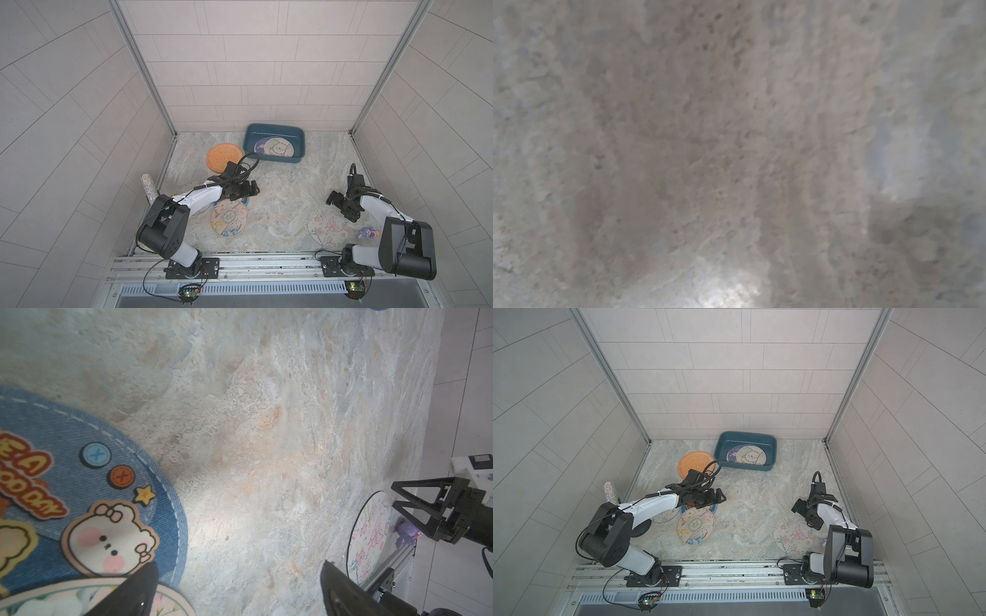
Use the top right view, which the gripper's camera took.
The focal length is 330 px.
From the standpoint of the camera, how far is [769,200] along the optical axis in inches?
3.34

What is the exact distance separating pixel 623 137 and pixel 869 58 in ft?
0.20

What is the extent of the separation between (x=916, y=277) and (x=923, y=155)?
0.100ft

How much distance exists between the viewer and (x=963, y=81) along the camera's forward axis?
75 mm

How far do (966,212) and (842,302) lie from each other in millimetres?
37

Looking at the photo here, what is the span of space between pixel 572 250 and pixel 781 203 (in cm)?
6.5

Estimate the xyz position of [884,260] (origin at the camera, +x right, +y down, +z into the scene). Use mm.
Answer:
(37, 26, 85)

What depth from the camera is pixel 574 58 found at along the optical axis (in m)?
0.08

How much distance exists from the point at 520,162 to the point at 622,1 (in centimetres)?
5.1

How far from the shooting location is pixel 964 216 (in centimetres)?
8.1

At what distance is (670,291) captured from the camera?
94 mm

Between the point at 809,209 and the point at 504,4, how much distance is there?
0.09 metres

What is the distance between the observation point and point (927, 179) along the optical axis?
8.0 centimetres

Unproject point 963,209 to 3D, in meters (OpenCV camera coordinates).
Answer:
(0.053, 0.013, 0.081)

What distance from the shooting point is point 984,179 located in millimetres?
79

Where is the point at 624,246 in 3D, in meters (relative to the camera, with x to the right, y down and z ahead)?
(-0.034, 0.026, 0.092)

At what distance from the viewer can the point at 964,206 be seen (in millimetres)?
81

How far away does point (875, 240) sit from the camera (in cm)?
8.4
